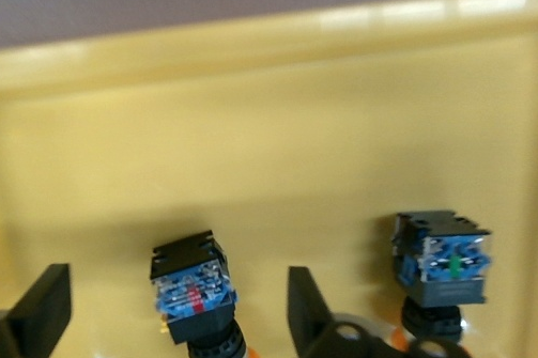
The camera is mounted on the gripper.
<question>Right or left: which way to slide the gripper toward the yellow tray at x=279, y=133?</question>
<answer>Right</answer>
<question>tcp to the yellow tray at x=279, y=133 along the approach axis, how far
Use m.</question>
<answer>About 0.048m</answer>
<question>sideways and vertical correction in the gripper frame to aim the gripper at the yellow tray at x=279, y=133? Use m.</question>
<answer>0.046m to the right; 0.052m up</answer>
